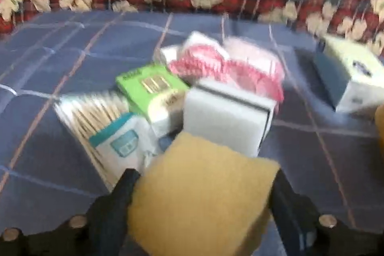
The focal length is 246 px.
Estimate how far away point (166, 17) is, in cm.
39.3
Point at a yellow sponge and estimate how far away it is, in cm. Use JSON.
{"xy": [202, 209], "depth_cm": 9.7}
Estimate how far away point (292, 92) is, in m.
0.281
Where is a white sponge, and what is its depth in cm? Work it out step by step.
Pixel: (228, 117)
Opposite edges: (184, 100), (268, 131)
Apparent size = √((268 - 184)² + (131 - 100)²) = 90 px
True size ≈ 5.7 cm
Depth = focal length × true size / apparent size = 246 × 5.7 / 90 = 15.6 cm
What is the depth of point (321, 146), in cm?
21.7
